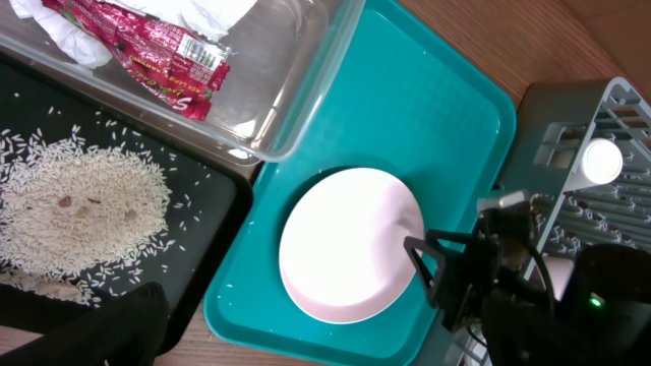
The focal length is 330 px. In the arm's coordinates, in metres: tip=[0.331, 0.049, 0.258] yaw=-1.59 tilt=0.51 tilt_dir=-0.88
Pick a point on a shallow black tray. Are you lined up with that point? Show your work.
Shallow black tray: at (33, 313)
Spot straight below the gripper: (225, 184)
Error right in the picture ~ -0.165 m
Error up in the picture ~ -0.107 m
Picture right, in the arm's axes = (cos(yaw), sin(yaw)) = (cos(-1.59), sin(-1.59)) = (-0.019, -1.000)
Picture up, in the arm's axes = (-sin(yaw), cos(yaw)) = (1.000, -0.019)
Move = error right * picture right + error up * picture up = -0.165 * (-0.019, -1.000) + (-0.107) * (1.000, -0.019) = (-0.104, 0.167) m
Goal = tip + move = (0.331, 0.049) + (-0.104, 0.167) = (0.227, 0.216) m
Distance to move = sqrt((-0.104)**2 + 0.167**2) = 0.197 m
Lined up (within 0.02 m)? 0.197 >= 0.02, so no
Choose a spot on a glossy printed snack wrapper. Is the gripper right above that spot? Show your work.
Glossy printed snack wrapper: at (175, 62)
Spot straight below the gripper: (225, 184)
Error right in the picture ~ -0.041 m
Error up in the picture ~ 0.108 m
Picture right, in the arm's axes = (cos(yaw), sin(yaw)) = (cos(-1.59), sin(-1.59)) = (-0.019, -1.000)
Picture up, in the arm's axes = (-sin(yaw), cos(yaw)) = (1.000, -0.019)
Move = error right * picture right + error up * picture up = -0.041 * (-0.019, -1.000) + 0.108 * (1.000, -0.019) = (0.109, 0.039) m
Goal = tip + move = (0.331, 0.049) + (0.109, 0.039) = (0.440, 0.088) m
Distance to move = sqrt(0.109**2 + 0.039**2) = 0.116 m
Lined up (within 0.02 m)? 0.116 >= 0.02, so no
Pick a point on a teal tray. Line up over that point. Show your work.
Teal tray: at (414, 120)
Spot straight below the gripper: (225, 184)
Error right in the picture ~ 0.229 m
Error up in the picture ~ 0.072 m
Picture right, in the arm's axes = (cos(yaw), sin(yaw)) = (cos(-1.59), sin(-1.59)) = (-0.019, -1.000)
Picture up, in the arm's axes = (-sin(yaw), cos(yaw)) = (1.000, -0.019)
Move = error right * picture right + error up * picture up = 0.229 * (-0.019, -1.000) + 0.072 * (1.000, -0.019) = (0.068, -0.230) m
Goal = tip + move = (0.331, 0.049) + (0.068, -0.230) = (0.399, -0.181) m
Distance to move = sqrt(0.068**2 + (-0.230)**2) = 0.240 m
Lined up before the move (within 0.02 m)? 0.240 >= 0.02, so no
